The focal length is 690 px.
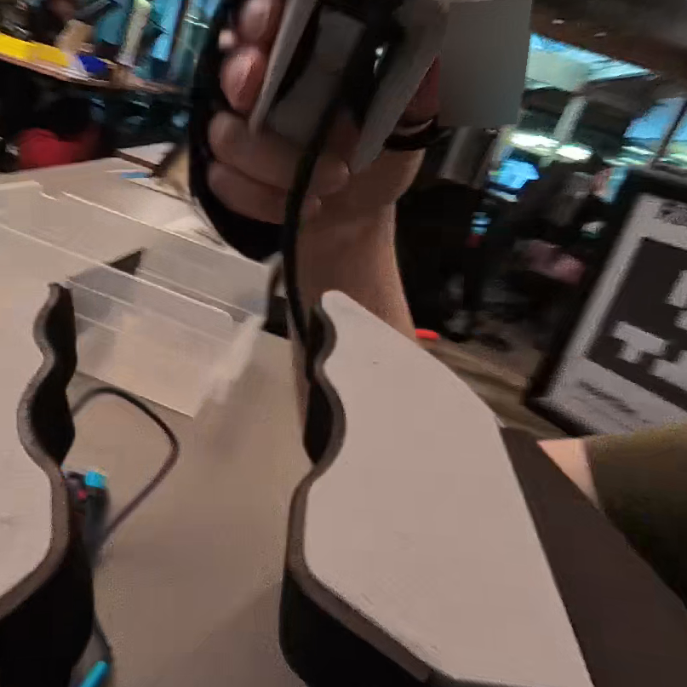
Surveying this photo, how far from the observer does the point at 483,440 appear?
0.096m

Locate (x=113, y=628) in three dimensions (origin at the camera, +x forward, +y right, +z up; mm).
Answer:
(326, -116, -142)

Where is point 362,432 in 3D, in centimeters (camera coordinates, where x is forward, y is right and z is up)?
(9.3, 0.1, -1.2)

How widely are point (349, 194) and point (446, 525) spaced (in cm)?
21.3

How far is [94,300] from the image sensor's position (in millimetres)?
535

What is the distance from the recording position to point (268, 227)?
26.5 centimetres

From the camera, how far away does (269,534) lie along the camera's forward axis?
46.2 cm

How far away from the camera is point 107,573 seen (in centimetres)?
35.9

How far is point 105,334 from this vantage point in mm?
548

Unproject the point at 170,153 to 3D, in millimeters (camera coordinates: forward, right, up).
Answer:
(1270, -339, 366)

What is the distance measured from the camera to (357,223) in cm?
29.6

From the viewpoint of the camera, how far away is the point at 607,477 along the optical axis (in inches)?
17.26

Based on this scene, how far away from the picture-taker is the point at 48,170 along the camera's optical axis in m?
1.445
